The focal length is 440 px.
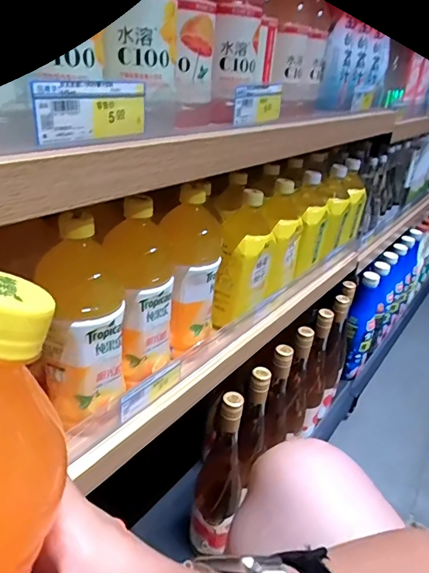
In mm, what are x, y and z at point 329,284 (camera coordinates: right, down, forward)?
(234, -4, 903)

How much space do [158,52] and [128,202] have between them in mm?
151

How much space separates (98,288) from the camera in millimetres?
414

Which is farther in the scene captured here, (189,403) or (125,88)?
(189,403)

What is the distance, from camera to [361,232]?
41.60 inches

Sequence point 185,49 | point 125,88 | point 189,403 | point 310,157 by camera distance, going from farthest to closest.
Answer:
1. point 310,157
2. point 189,403
3. point 185,49
4. point 125,88

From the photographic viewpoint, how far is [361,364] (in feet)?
3.756

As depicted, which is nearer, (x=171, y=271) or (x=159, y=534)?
(x=171, y=271)

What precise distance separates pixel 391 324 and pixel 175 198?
1048 millimetres

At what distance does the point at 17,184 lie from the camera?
0.269 m

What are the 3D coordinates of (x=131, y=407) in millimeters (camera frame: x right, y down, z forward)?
(-91, 132, 484)

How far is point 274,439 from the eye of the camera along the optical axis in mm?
816

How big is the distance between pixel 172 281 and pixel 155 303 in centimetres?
3.6

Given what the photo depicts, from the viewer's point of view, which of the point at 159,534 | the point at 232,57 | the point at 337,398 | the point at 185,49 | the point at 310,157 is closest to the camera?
the point at 185,49

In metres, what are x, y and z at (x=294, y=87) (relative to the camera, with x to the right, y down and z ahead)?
(0.100, -0.248, 0.552)

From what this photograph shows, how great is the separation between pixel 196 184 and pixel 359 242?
25.06 inches

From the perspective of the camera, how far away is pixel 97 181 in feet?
1.043

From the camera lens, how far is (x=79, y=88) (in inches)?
11.76

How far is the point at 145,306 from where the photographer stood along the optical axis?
0.474m

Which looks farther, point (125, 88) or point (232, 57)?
point (232, 57)

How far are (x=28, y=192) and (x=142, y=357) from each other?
0.269 metres

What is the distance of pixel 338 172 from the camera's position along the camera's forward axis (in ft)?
2.671

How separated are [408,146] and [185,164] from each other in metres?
0.956
